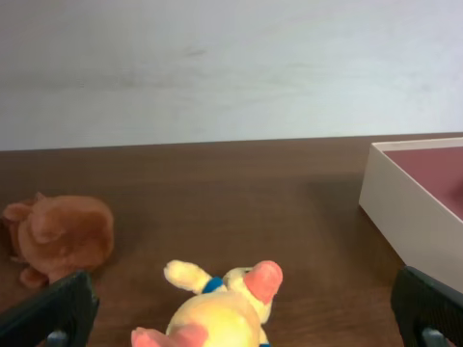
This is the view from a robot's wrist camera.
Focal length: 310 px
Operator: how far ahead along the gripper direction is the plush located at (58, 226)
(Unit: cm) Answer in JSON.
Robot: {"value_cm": 16.5}
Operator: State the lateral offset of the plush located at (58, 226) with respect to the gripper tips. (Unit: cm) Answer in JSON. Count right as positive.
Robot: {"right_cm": -17.4}
